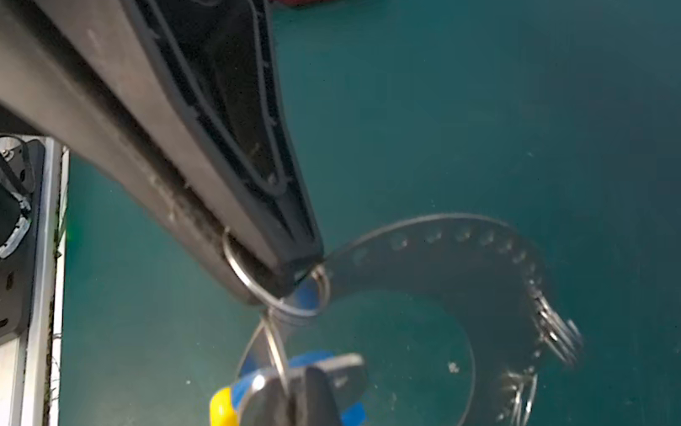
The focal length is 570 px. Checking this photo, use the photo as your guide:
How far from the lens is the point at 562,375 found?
1.148 feet

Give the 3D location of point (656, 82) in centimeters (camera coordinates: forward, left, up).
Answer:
(42.2, -22.5, 9.2)

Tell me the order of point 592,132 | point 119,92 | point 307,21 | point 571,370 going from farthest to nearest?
point 307,21
point 592,132
point 571,370
point 119,92

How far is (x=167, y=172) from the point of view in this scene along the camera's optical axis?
0.102 metres

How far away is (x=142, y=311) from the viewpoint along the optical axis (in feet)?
1.425

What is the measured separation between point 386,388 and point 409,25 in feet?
0.971

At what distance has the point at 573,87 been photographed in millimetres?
437

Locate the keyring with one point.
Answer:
[459,249]

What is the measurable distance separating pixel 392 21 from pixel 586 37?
0.538 feet

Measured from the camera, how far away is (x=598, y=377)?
1.133 feet

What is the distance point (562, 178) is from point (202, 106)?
0.350 m

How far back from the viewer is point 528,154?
419 mm

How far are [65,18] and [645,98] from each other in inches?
16.60

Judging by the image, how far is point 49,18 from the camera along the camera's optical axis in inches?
3.89

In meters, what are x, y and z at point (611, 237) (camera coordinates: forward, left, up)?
(0.378, -0.164, -0.009)

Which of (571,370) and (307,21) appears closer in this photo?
(571,370)

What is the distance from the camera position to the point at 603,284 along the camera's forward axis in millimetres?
366
